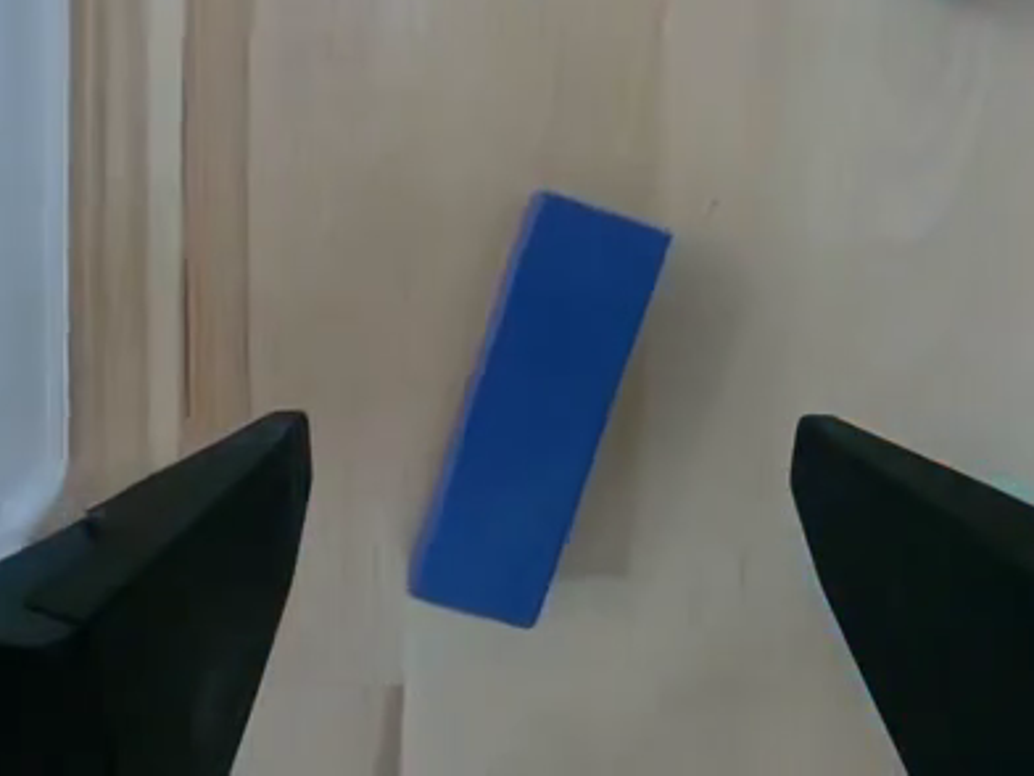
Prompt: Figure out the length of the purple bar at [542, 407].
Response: 77 mm

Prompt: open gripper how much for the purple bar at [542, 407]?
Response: 26 mm

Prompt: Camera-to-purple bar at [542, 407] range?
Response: 154 mm

